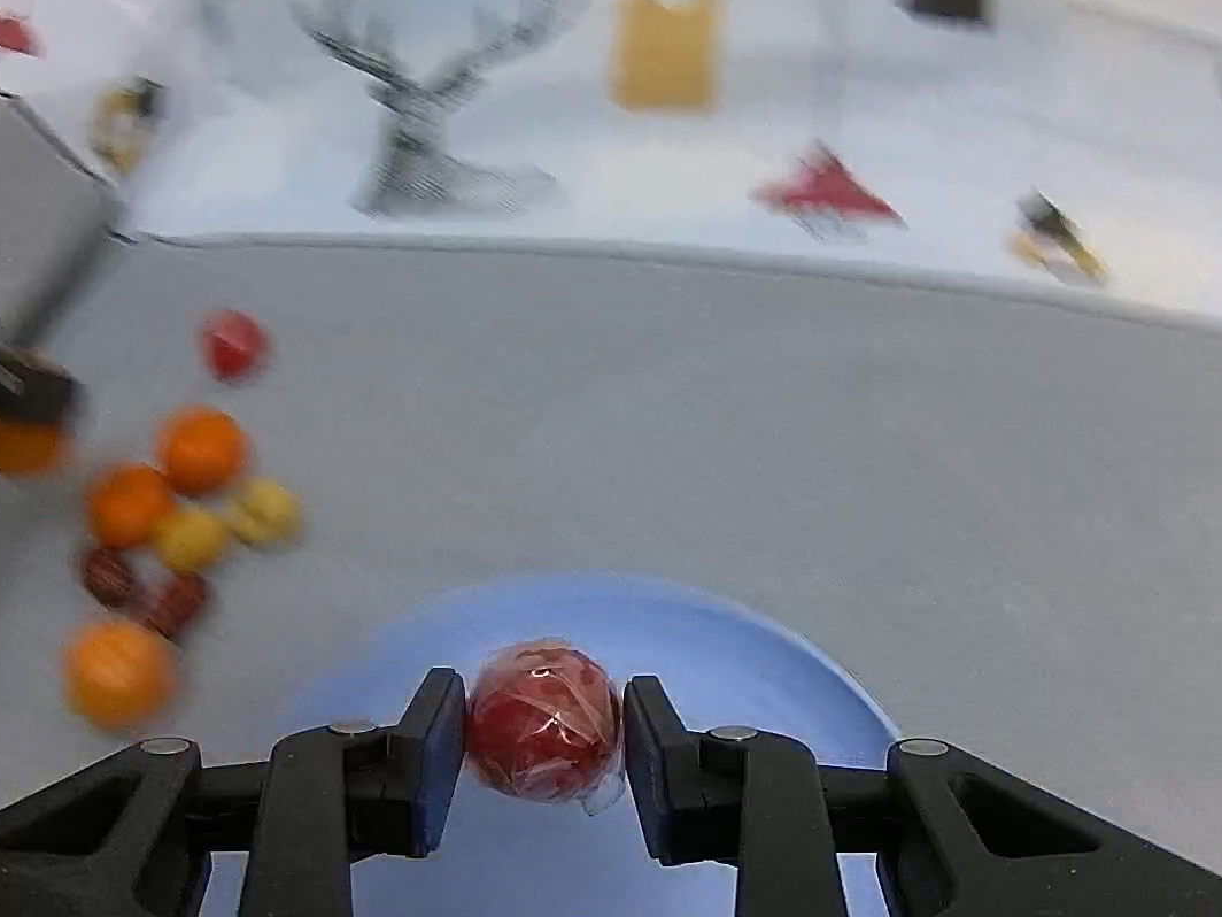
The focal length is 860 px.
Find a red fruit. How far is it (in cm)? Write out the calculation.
Position in the image: (542, 730)
Opposite edges: (523, 797), (568, 646)
Span in the image = √((568 - 523)² + (797 - 646)²) = 158 px
True span ≈ 2.7 cm
Distance = focal length · true span / span in the image = 860 · 2.7 / 158 = 14.7 cm
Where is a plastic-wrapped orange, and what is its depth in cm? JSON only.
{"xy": [122, 668], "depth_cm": 26.1}
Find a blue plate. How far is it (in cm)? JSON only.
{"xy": [517, 865], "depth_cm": 23.5}
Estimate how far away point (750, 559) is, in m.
0.30
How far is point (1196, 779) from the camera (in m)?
0.22
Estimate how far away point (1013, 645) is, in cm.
26.5
